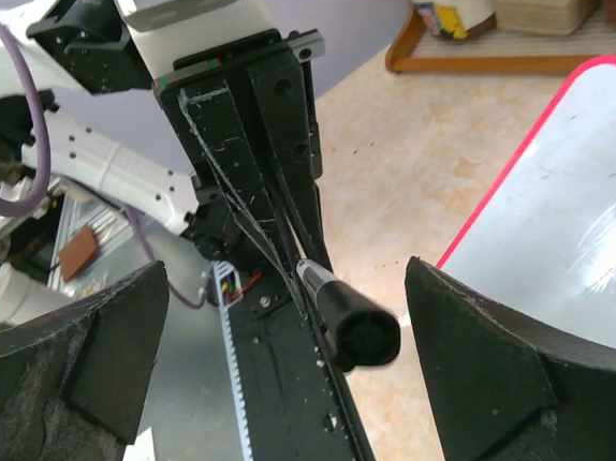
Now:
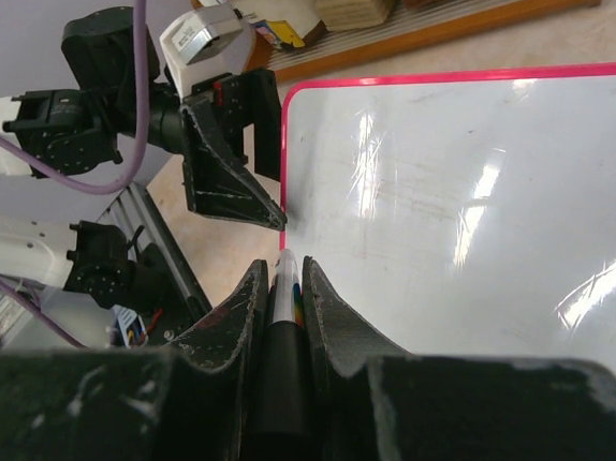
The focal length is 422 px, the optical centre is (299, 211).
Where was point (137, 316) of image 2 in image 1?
[234, 271]
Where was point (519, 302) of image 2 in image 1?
out of view
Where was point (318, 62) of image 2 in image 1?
[478, 61]
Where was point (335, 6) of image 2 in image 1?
[518, 5]
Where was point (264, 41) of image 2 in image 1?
[420, 23]
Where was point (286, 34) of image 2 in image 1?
[450, 22]
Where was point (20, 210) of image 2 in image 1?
[142, 138]
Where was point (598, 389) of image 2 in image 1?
out of view
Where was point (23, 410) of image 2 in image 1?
on the gripper
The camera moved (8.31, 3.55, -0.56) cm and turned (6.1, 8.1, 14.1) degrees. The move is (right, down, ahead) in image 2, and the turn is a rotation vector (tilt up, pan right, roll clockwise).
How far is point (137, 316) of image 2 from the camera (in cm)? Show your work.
Match in image 1: (234, 271)
Lens distortion: small
With the camera's turn undone = (234, 271) rotated by (-6.1, -8.1, -14.1) degrees = (193, 342)
Disparity in x = 193 - 137 = 56 px
Pixels from centre = 193 - 299 = -106 px
Depth = (focal length × move right - pixels from centre × move ahead) / disparity = (422 × 8.31 - (-106) × (-0.56)) / 56 = (3506.82 - 59.36) / 56 = 3447.46 / 56 = 61.6 cm
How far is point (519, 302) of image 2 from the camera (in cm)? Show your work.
Match in image 1: out of view, so can't triangulate
Depth by eye ≈ 24.7 cm
